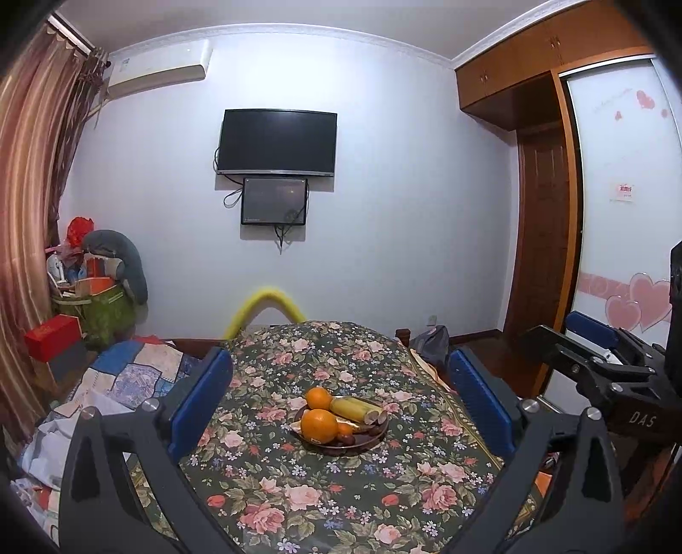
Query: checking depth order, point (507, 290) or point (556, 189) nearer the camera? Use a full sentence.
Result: In this photo, of point (507, 290) and point (556, 189), the one closer to the camera is point (556, 189).
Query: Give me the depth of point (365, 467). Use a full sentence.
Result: In this image, the depth of point (365, 467) is roughly 0.36 m.
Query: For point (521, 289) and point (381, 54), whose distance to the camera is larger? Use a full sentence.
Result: Out of point (521, 289) and point (381, 54), the one further from the camera is point (521, 289).
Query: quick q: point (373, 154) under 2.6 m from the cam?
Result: Yes
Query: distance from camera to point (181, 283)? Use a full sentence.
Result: Seen from the camera, point (181, 283) lies at a depth of 1.49 m.
